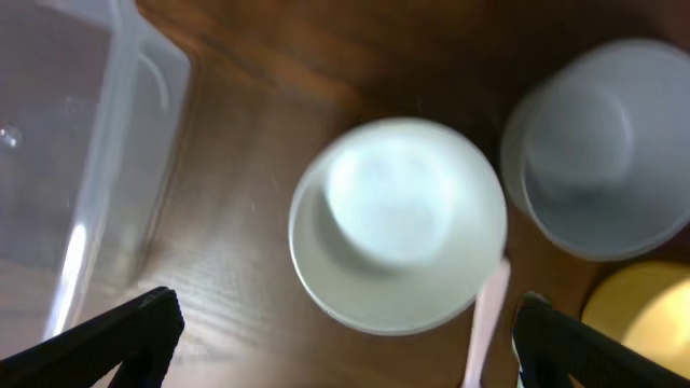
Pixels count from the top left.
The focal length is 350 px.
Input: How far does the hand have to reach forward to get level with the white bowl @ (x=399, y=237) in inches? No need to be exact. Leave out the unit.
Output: 5
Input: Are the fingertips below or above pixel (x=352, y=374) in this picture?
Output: above
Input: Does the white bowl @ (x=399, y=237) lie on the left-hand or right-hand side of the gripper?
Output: right
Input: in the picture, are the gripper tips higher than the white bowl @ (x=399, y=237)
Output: no
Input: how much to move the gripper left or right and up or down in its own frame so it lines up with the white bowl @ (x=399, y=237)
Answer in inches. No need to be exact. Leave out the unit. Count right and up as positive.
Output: 1, -2
